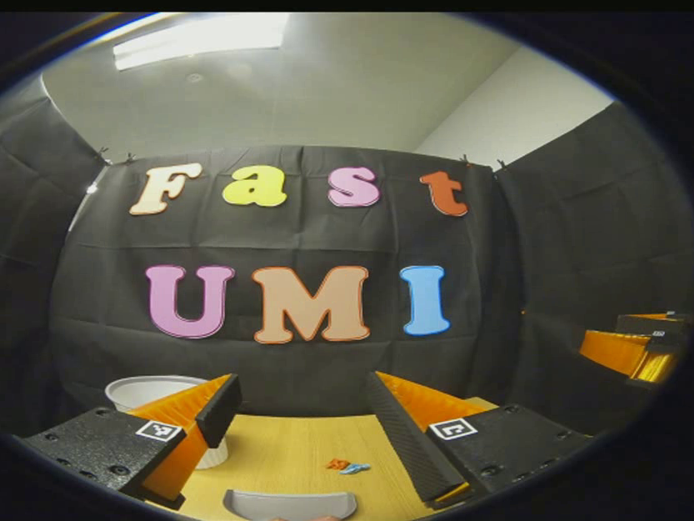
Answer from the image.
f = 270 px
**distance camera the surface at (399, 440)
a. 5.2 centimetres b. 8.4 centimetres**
b. 8.4 centimetres

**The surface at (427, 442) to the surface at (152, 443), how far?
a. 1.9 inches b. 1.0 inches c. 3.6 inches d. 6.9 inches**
c. 3.6 inches

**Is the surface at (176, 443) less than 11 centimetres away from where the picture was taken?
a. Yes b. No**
a. Yes

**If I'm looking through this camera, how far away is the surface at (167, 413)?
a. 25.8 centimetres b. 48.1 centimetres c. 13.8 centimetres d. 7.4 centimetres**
d. 7.4 centimetres

